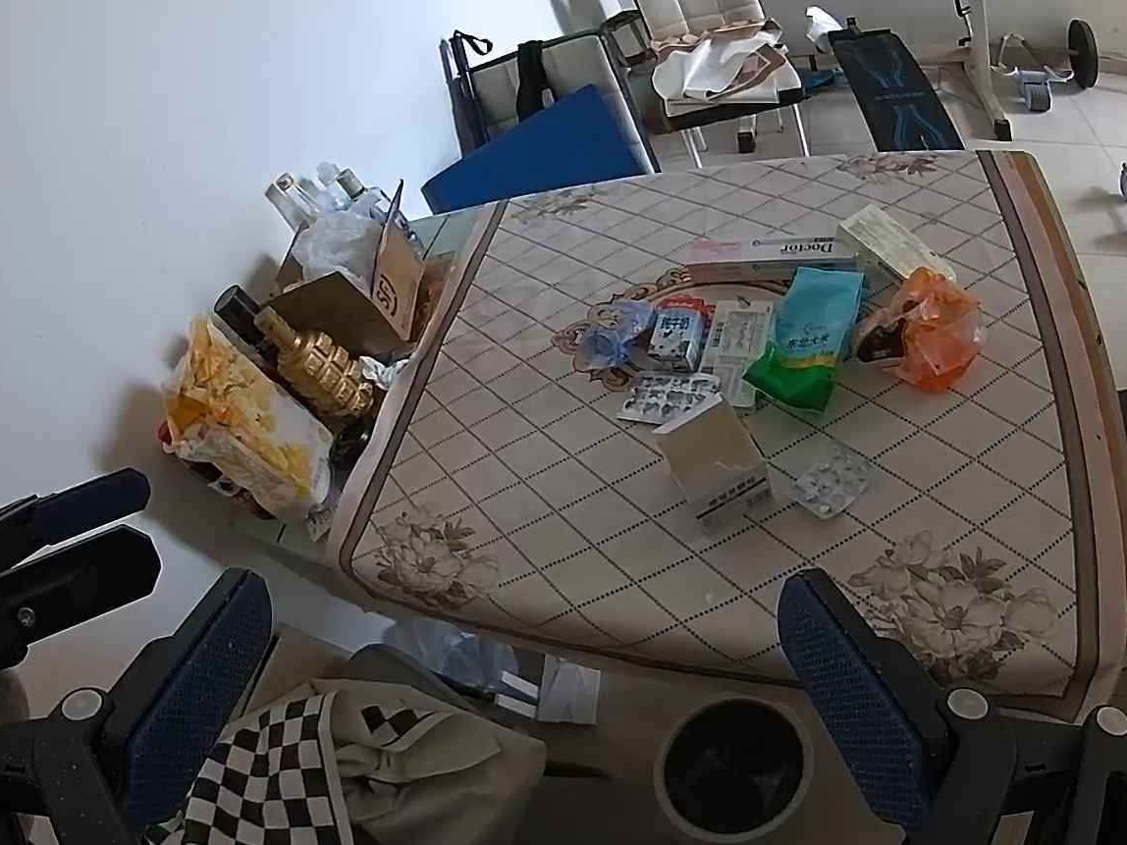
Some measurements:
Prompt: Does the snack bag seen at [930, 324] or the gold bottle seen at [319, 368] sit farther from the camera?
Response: The gold bottle

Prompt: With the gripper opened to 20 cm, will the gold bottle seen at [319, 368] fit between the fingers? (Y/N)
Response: Y

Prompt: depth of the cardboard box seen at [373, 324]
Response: 81.9 cm

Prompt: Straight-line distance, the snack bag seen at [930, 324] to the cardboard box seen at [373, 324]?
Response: 68.5 cm

